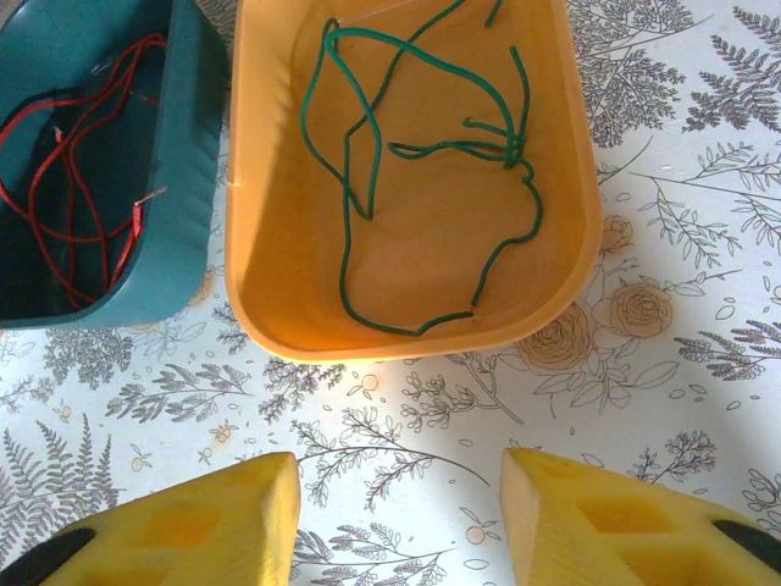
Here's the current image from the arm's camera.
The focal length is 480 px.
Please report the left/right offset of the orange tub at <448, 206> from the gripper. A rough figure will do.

3 cm to the right

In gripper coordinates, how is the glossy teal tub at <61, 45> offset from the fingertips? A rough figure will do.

25 cm to the left, 9 cm up, 33 cm forward

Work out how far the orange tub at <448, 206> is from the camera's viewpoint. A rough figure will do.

about 26 cm

